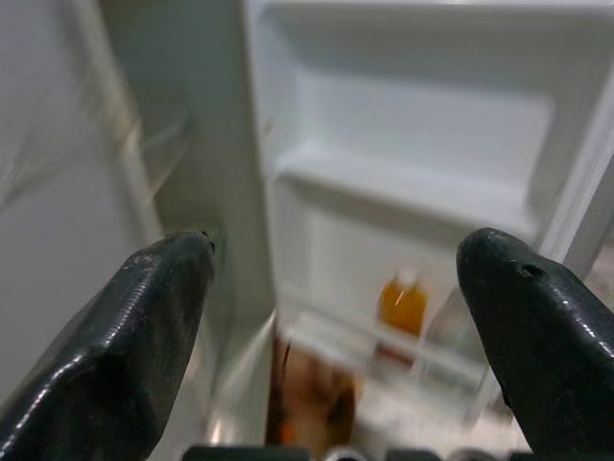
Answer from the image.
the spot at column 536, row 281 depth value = 0.072 metres
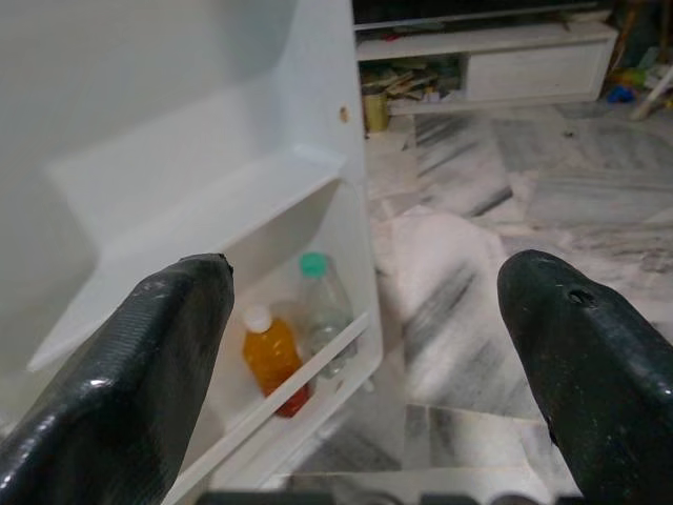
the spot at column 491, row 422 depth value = 0.845 metres
